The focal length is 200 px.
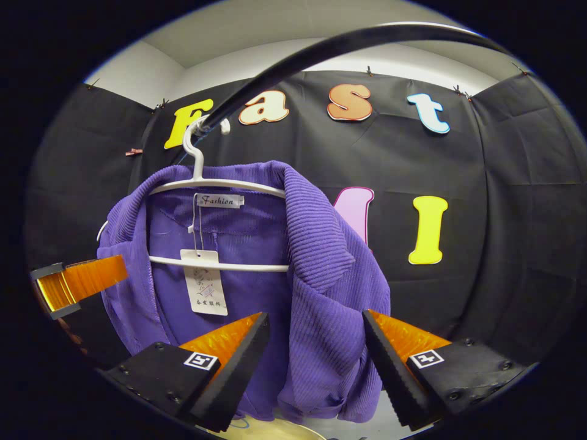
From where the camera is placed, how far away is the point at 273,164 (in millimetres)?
189

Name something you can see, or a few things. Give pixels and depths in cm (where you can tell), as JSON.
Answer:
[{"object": "paper tag", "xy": [205, 281], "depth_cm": 20.5}, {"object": "purple ribbed jacket", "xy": [312, 269], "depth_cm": 14.3}, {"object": "black rail", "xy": [299, 55]}, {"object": "white hanger", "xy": [208, 183]}]

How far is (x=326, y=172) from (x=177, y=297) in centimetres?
64.0

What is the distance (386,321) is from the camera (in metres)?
0.105

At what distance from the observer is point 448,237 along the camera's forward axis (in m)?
0.583

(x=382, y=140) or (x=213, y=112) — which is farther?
(x=382, y=140)

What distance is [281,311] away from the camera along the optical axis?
0.203 meters

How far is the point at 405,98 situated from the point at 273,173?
0.961 m

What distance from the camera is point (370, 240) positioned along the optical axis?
63.6cm

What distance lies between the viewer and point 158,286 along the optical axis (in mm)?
195

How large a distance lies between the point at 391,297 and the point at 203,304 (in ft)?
2.166

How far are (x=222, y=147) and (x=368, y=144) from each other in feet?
2.012

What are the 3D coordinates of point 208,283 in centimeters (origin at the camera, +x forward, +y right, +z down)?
(20.6, -10.3, 8.4)

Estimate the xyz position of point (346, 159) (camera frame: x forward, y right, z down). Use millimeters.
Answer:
(682, 194, -259)

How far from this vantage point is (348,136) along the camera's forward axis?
2.262 feet

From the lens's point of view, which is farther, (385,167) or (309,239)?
(385,167)

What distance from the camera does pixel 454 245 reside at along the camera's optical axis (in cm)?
57.5

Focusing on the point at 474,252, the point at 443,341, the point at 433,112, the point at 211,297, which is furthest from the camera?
the point at 433,112
